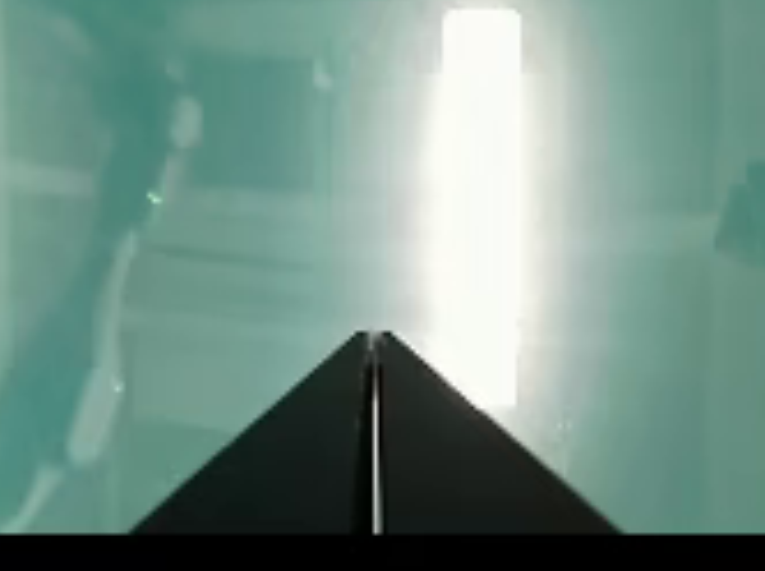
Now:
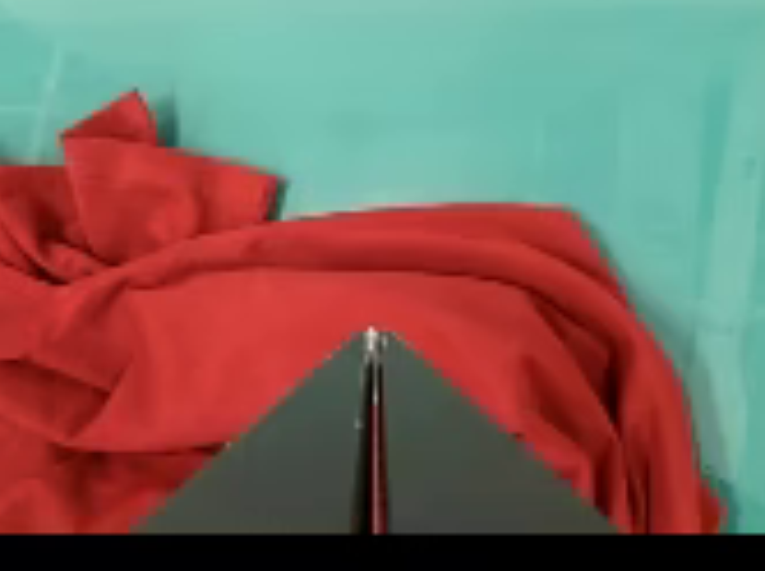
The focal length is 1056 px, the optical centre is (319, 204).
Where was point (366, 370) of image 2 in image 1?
on the gripper
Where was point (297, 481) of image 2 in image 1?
on the gripper
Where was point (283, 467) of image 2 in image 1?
on the gripper
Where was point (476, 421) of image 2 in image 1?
on the gripper
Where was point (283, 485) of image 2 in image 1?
on the gripper
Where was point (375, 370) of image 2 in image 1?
on the gripper
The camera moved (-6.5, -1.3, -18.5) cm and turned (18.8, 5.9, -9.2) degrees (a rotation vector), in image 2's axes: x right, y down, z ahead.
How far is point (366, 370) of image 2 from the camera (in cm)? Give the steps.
In image 1: it moves with the camera, so can't triangulate
Estimated depth ≈ 15.1 cm
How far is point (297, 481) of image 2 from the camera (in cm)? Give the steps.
In image 1: it moves with the camera, so can't triangulate
Estimated depth ≈ 11.5 cm
